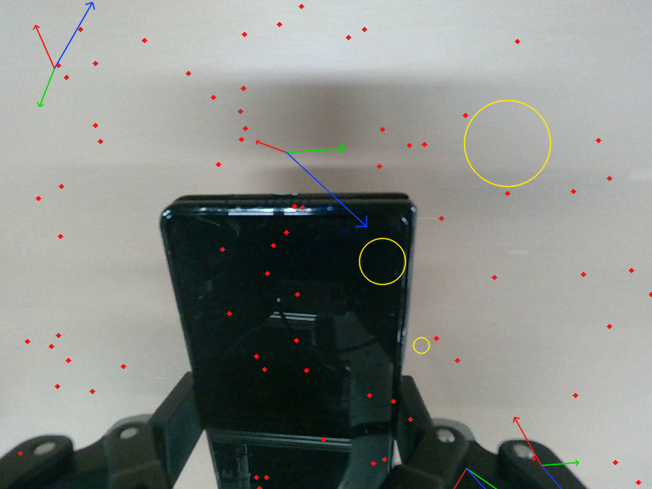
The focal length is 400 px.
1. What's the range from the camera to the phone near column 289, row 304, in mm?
119 millimetres
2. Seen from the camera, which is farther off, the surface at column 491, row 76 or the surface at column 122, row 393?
the surface at column 122, row 393
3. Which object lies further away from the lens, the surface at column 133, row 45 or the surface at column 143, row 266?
the surface at column 143, row 266
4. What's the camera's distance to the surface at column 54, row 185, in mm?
213 millimetres
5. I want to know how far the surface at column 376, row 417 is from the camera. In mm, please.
136 millimetres
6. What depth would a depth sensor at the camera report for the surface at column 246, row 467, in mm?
149 millimetres
